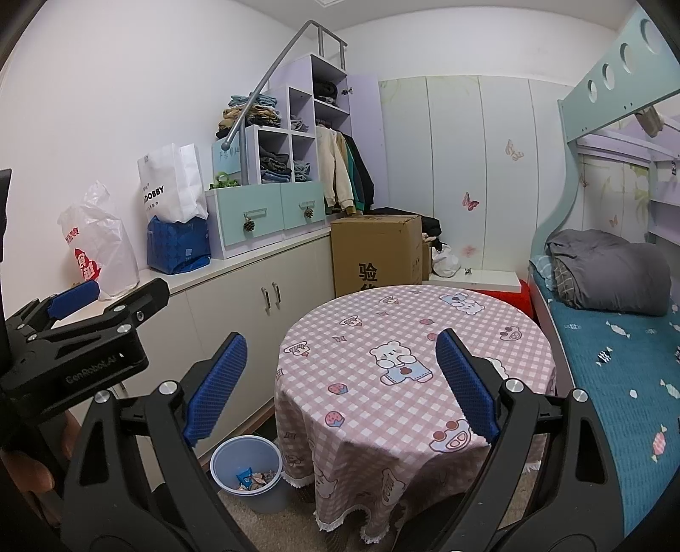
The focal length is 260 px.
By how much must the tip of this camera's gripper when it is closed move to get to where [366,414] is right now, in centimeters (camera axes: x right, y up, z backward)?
(3.5, -17.9, -19.5)

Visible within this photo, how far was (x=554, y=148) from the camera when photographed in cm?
125.4

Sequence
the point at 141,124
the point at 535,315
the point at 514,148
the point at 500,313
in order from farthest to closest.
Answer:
the point at 514,148, the point at 535,315, the point at 141,124, the point at 500,313

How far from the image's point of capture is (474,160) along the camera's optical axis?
1591mm

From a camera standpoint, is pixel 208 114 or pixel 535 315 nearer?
pixel 208 114

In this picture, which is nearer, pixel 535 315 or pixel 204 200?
pixel 204 200

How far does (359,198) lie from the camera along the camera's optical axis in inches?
63.92

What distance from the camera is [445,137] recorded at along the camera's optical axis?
164.1cm

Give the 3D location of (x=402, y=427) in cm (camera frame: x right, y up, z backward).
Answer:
(8.2, -22.2, -29.3)

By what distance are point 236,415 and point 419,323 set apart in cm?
91.0

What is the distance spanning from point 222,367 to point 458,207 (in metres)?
1.933

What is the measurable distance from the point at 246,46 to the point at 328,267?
160.4 cm

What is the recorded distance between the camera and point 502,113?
1.380 meters

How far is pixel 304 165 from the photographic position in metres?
1.508

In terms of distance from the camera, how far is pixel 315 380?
1.332 ft

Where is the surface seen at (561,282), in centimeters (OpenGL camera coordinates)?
(114.5, -10.8, -100.9)

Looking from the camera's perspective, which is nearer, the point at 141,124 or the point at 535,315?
the point at 141,124

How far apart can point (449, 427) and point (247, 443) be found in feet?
2.491

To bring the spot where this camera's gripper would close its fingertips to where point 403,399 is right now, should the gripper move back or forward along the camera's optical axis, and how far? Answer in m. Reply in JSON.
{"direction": "forward", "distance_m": 0.216}

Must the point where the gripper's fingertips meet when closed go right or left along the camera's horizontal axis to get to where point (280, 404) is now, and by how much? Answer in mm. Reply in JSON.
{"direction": "left", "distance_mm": 110}

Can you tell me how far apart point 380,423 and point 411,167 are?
1.841m

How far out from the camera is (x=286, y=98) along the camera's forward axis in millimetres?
1230

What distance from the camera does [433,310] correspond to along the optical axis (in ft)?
2.014

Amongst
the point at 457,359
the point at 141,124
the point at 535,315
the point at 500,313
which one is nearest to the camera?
the point at 457,359

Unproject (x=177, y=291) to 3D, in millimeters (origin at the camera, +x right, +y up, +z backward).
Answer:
(-528, -98, -725)

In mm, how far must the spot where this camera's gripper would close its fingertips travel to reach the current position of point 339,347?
393

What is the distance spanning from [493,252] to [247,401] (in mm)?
1824
